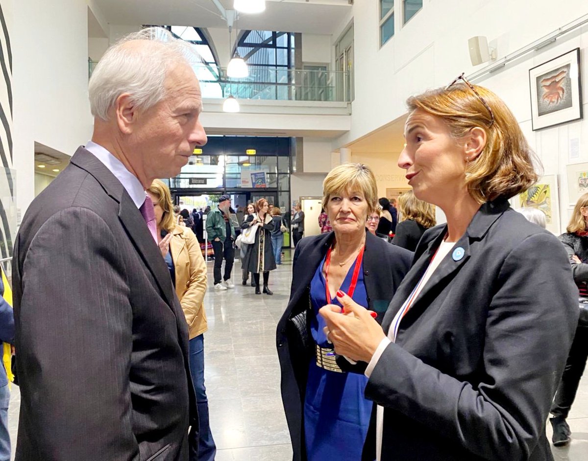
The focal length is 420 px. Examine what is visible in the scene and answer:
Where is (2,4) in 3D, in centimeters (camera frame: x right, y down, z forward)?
(-370, -287, 538)

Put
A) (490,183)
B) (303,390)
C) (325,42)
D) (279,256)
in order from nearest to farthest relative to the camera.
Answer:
(490,183) → (303,390) → (279,256) → (325,42)

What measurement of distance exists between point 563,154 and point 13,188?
275 inches

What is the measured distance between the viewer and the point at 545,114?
219 inches

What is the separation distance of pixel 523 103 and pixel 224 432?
5873 mm

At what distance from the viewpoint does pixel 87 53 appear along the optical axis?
34.8 feet

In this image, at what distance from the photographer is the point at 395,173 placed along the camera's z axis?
15.2 meters

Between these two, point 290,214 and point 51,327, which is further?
point 290,214

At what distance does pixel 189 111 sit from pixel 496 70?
6.98m

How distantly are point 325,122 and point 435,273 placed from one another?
1333 centimetres

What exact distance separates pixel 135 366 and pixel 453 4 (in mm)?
8714

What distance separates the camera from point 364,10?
480 inches

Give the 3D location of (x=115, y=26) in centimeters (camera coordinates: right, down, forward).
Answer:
(-587, -671, 1398)

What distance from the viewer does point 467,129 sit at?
108 centimetres

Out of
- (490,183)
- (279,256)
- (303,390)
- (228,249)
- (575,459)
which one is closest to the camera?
(490,183)

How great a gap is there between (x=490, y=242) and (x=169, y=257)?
82.5 inches

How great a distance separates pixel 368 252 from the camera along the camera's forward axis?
6.70 feet

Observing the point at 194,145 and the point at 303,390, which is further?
the point at 303,390

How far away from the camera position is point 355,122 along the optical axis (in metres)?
13.4

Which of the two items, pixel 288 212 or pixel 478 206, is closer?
pixel 478 206

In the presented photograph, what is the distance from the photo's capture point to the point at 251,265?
820cm

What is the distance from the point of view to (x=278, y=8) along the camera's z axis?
12664 millimetres

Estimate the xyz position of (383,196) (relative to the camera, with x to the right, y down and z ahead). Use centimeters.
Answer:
(321, -122, 1527)
